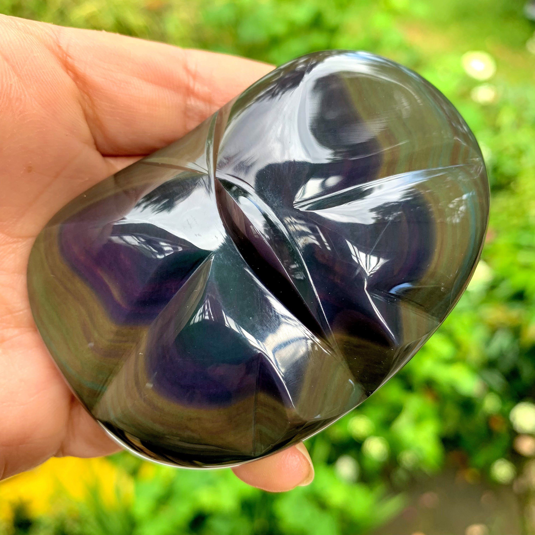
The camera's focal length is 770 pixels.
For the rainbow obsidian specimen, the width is 67 mm.
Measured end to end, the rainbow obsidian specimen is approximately 100 mm.
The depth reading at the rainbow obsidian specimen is 163 mm.
